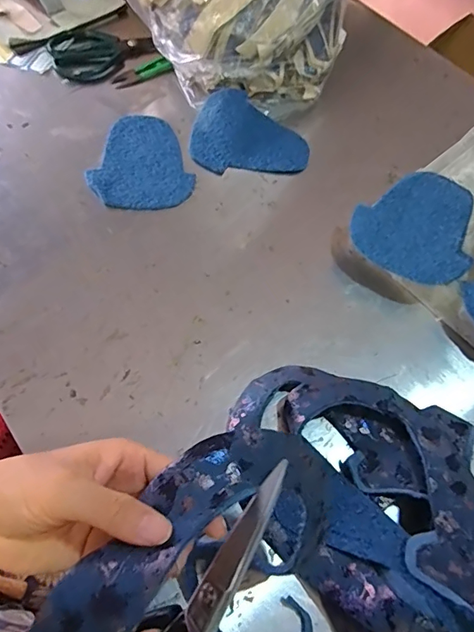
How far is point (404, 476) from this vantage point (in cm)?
39.4

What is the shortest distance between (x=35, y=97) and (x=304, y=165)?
0.389 meters

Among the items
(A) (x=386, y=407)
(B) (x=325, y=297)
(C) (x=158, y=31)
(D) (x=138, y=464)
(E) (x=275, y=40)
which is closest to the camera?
(D) (x=138, y=464)

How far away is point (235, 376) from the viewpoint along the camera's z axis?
0.451 m

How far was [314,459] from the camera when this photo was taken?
275 millimetres

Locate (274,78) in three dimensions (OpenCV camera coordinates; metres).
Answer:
(0.051, -0.322, 0.630)

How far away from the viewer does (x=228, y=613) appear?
13.82 inches

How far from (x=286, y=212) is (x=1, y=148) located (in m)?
0.376

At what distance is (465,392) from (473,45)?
1.807m

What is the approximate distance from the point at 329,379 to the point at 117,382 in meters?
0.205

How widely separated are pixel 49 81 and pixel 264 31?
31.6cm

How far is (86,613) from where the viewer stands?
0.617 feet

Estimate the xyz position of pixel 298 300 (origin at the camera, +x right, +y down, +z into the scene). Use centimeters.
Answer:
(6.7, -1.7, 50.4)

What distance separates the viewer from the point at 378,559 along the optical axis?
0.344 m

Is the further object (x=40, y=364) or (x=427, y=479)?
(x=40, y=364)

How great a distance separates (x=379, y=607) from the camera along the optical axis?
32.4cm

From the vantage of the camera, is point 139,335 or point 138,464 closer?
point 138,464

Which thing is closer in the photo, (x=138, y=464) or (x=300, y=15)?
(x=138, y=464)

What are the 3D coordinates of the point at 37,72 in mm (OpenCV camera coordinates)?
(-290, -353, 668)

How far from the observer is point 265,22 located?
1.921 feet

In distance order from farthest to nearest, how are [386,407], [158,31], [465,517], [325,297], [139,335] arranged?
1. [158,31]
2. [325,297]
3. [139,335]
4. [386,407]
5. [465,517]

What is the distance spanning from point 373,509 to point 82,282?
0.361m

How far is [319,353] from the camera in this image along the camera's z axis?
1.549 ft
